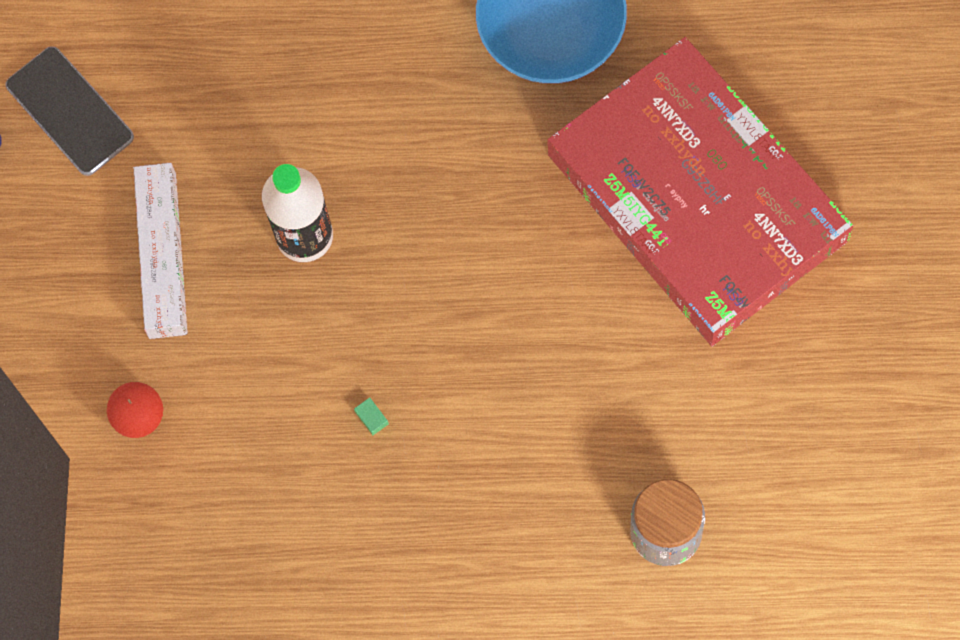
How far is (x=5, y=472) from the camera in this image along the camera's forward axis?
2.473 meters

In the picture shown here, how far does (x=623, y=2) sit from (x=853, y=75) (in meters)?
0.284

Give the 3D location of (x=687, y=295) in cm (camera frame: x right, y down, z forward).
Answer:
(23.2, -2.7, 289.9)

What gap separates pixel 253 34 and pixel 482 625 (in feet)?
2.502

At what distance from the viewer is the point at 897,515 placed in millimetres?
2868

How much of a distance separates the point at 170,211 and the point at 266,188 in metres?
0.163

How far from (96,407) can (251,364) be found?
0.598 feet

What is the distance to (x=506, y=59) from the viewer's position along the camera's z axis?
302.4cm

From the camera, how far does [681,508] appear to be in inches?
109.53

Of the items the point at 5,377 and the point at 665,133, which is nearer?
the point at 5,377

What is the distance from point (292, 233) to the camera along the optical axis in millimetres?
2894

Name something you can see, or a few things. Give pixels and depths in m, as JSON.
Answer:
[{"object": "block", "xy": [371, 416], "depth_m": 2.911}, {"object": "bottle", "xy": [297, 213], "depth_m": 2.854}]

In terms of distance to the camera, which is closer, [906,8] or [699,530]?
[699,530]

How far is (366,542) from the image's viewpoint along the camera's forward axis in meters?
2.883

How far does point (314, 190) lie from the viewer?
286.0 cm

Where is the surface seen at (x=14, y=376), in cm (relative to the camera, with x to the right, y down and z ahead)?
(-53.2, 6.5, 295.9)

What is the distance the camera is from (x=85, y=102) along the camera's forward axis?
3.050 meters

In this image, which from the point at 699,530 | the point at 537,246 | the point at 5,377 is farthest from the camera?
the point at 537,246
